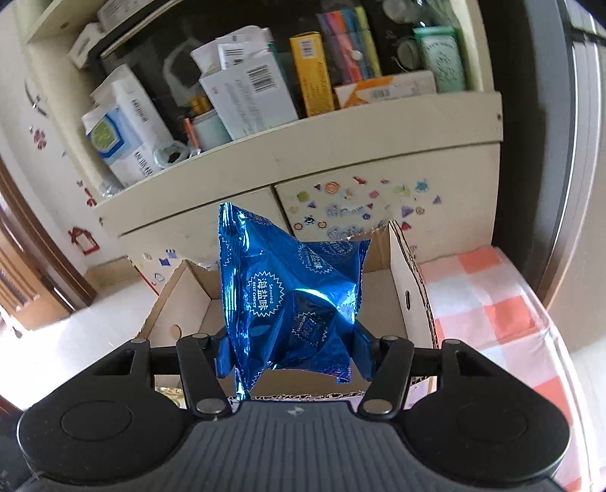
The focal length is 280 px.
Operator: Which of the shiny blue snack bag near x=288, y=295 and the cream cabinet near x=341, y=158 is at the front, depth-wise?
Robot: The closer one is the shiny blue snack bag.
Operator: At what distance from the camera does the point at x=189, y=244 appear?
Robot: Somewhere near 35.9 cm.
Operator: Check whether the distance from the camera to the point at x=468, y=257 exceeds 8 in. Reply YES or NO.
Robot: YES
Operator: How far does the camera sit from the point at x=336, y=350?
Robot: It's 12.2 cm away.
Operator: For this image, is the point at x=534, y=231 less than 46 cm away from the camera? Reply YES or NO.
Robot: YES
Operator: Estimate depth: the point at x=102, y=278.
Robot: Somewhere near 116.3 cm.
